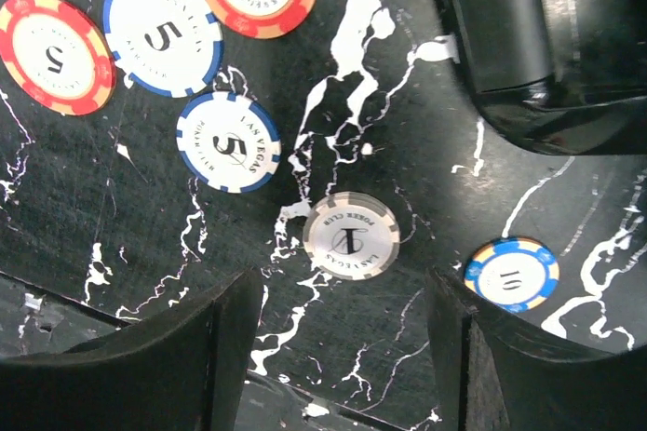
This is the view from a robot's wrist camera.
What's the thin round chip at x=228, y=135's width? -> Probably around 1.6 inches.
